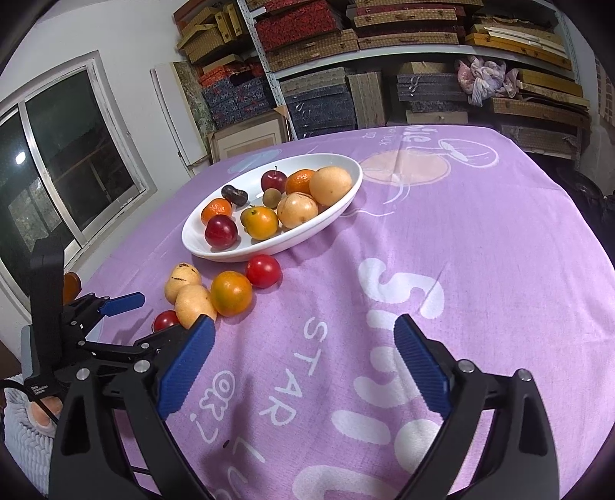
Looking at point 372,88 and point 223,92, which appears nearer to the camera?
point 372,88

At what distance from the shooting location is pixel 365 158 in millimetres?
404

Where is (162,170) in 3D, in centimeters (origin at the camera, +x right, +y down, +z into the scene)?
(-93.5, -55.0, 129.5)

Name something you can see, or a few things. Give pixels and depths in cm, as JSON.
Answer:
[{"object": "purple cloth", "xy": [480, 239], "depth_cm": 18.4}]

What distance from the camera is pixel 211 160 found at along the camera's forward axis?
1.62 meters

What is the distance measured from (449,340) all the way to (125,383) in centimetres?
17.8

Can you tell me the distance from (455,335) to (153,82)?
1.88 metres

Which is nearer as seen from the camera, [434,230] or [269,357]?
[269,357]

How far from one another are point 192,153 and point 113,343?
1599 mm

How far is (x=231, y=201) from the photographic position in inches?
13.34

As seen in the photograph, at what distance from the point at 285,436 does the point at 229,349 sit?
3.50 inches

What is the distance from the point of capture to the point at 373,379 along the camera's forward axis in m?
0.13

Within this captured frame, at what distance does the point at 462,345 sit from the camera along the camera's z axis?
0.407 ft

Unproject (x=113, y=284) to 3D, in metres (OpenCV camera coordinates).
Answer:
(-0.368, 0.059, 0.343)

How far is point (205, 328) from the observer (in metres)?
0.10

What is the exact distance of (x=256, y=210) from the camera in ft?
0.81

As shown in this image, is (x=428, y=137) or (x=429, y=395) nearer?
(x=429, y=395)

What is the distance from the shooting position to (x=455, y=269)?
0.17 m
